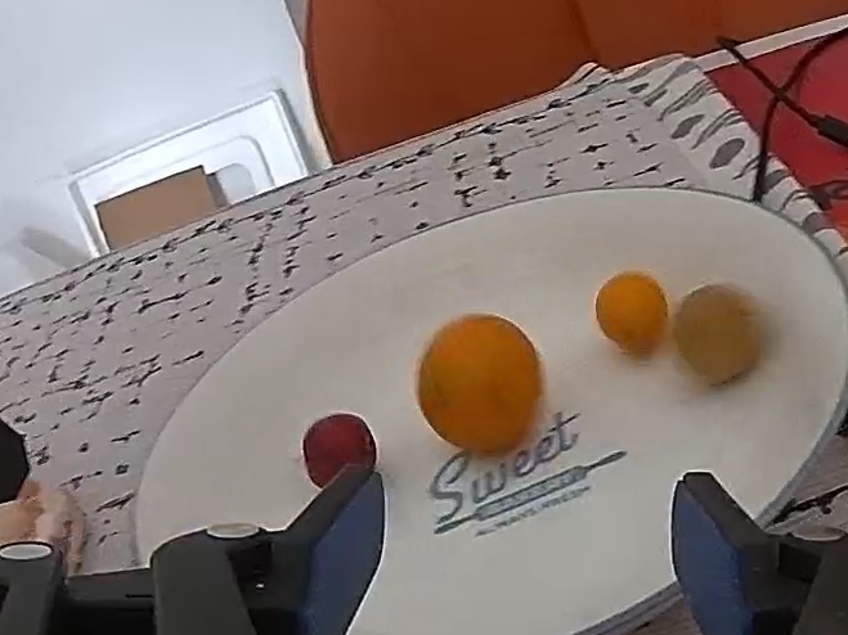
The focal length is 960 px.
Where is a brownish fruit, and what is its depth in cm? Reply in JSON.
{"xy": [718, 334], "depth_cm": 25.9}
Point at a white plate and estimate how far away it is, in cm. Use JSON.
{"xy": [291, 390], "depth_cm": 30.9}
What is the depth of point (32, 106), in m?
1.688
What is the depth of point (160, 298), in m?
0.474
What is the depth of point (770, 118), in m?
0.436
